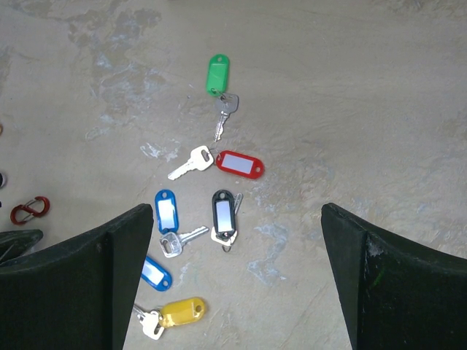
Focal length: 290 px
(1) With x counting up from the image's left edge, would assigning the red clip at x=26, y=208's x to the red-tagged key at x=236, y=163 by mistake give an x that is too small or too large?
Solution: too small
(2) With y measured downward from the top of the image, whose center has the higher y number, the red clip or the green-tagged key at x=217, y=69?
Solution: the red clip
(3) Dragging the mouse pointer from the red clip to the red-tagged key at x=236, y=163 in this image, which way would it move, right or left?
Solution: right
